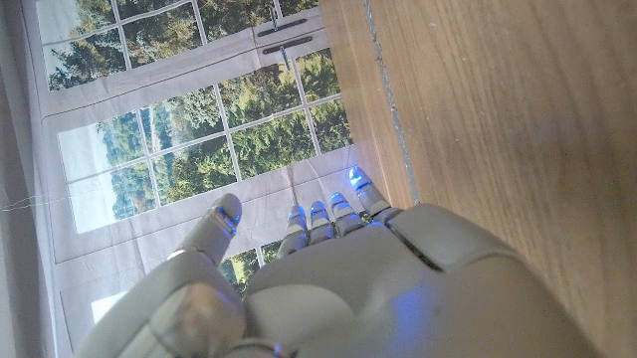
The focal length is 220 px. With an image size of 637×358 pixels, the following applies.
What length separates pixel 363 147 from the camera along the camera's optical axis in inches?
17.52

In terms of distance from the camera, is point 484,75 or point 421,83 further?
point 421,83

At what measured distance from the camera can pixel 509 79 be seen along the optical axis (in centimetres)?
11.9

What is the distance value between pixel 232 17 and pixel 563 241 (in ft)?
2.25

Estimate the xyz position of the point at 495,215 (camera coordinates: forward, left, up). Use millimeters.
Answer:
(150, -123, -19)

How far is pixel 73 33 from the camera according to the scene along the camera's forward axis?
0.56 metres

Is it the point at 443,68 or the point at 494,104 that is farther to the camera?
the point at 443,68

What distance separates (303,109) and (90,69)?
538 mm

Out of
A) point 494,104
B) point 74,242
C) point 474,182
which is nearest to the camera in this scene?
point 494,104

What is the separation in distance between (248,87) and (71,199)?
48.0 cm

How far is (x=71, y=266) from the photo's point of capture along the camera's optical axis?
50.8 centimetres

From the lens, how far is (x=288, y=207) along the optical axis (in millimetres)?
521

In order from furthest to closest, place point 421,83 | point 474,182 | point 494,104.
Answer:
1. point 421,83
2. point 474,182
3. point 494,104

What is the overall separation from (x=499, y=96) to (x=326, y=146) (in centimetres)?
41.5

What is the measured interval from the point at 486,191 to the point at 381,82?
183mm

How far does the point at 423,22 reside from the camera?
177 mm

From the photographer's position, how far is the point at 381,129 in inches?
12.73

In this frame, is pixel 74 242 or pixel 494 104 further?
pixel 74 242

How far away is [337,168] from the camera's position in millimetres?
531

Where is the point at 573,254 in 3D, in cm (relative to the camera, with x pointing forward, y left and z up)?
(10.8, -12.6, -3.1)

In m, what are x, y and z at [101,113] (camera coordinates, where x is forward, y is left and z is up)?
(0.542, 0.517, 0.157)

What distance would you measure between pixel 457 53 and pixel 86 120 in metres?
0.76

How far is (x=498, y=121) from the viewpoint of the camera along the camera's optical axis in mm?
132
